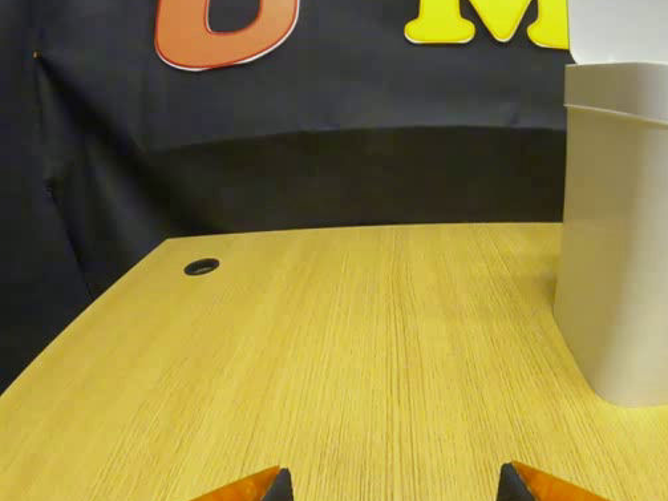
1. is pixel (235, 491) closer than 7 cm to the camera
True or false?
false
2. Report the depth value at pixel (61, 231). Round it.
71 cm
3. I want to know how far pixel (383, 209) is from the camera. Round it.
67 cm
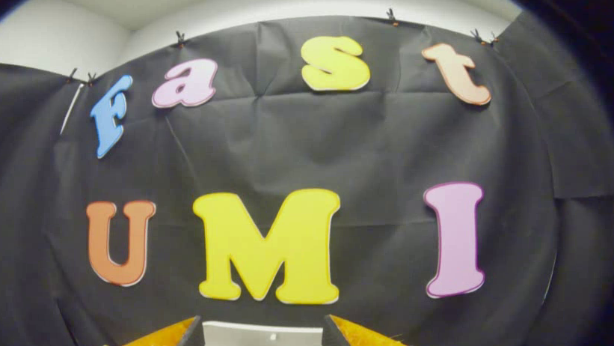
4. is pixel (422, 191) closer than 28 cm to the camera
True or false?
false
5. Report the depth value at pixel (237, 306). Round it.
47 cm
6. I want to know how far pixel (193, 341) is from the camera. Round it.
9 cm
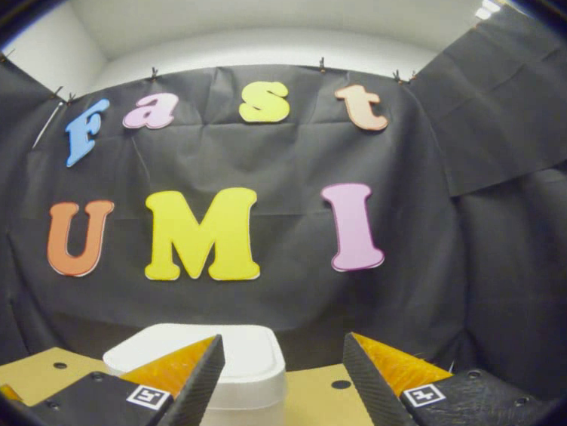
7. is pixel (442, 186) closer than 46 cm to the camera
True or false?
false
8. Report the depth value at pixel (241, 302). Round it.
61 cm
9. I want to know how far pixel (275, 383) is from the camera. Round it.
18 cm
